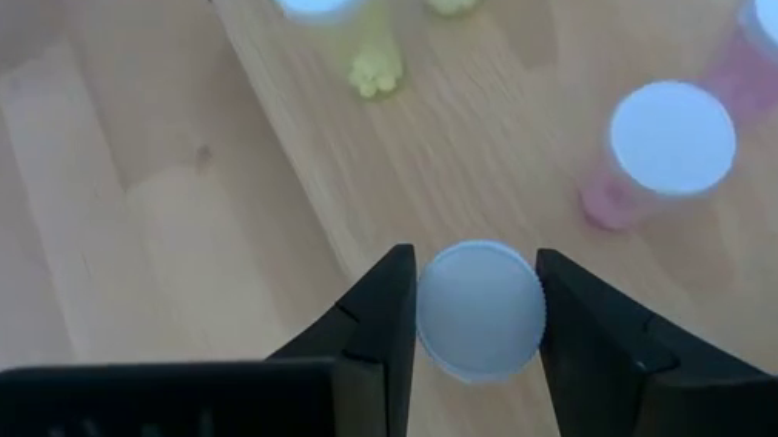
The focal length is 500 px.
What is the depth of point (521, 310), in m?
0.10
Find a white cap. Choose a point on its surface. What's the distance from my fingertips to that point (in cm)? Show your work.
Where the fingertips would meet: pixel (484, 275), depth ≈ 11.0 cm
White cap: pixel (481, 293), depth ≈ 9.8 cm
Forward = object depth - fingertip depth = 9.8 - 11.0 = -1.2 cm
Right of the fingertips ≈ -0.2 cm
Down from the fingertips ≈ 0.2 cm
Straight-line distance = sqrt(forward^2 + right^2 + down^2) = sqrt((-1.2)^2 + (-0.2)^2 + 0.2^2) = 1.2 cm
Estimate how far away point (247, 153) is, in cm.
24.0
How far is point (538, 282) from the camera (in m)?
0.10
